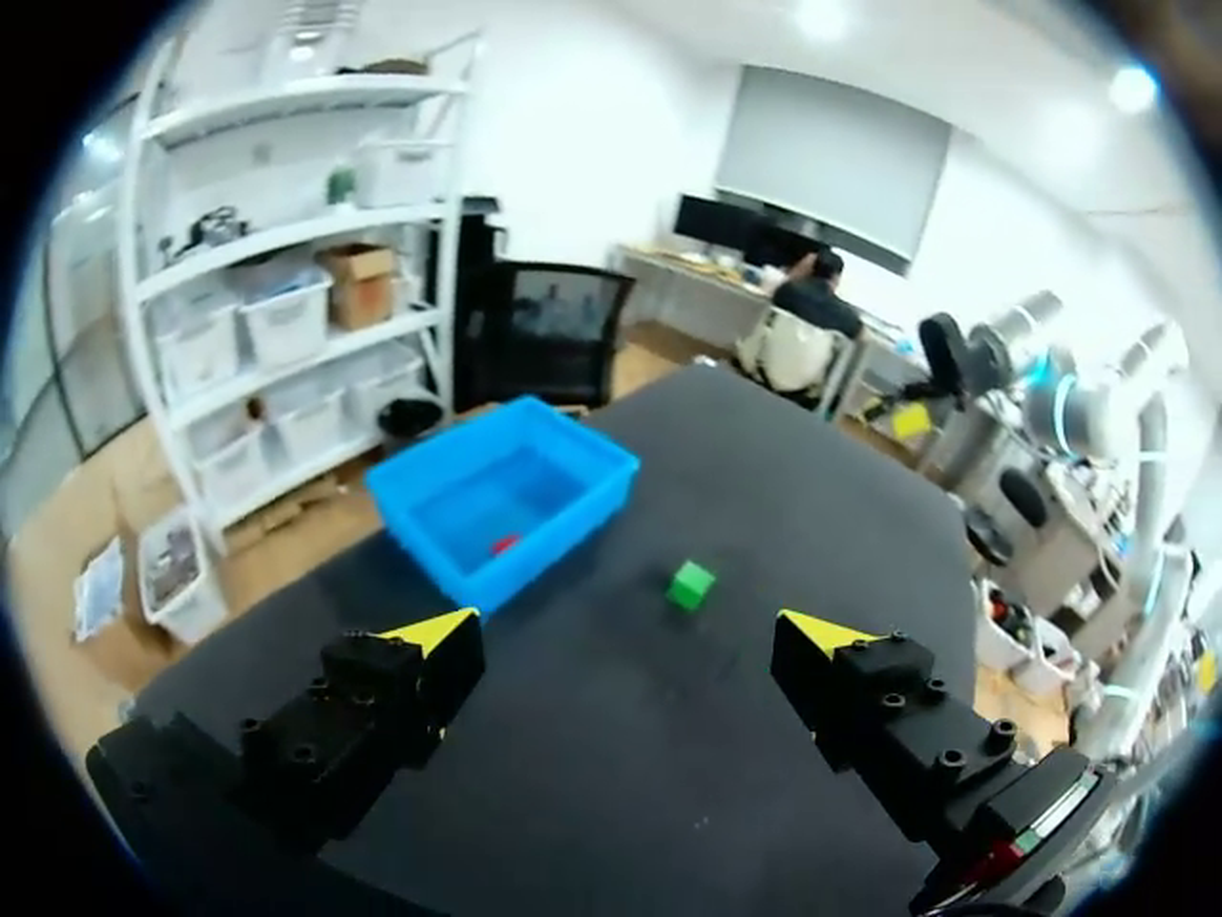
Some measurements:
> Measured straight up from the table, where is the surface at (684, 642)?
It's 0 mm up.
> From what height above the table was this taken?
The camera is at 314 mm.
